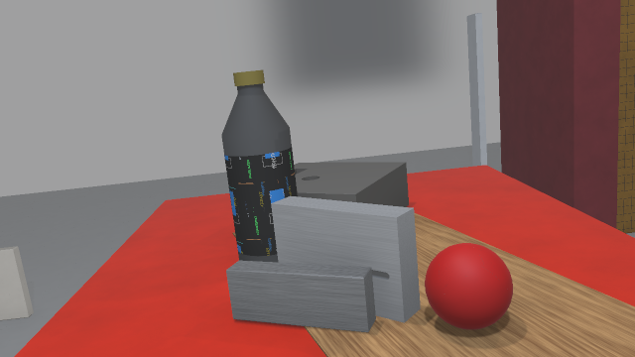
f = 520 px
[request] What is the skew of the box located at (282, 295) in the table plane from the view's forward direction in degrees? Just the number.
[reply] 67
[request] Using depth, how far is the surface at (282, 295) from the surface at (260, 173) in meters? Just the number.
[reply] 0.142
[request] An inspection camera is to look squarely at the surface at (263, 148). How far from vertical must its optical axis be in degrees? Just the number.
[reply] 90
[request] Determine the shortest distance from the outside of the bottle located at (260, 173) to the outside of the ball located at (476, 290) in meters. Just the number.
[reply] 0.176
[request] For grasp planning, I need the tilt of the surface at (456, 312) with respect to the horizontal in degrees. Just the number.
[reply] 76
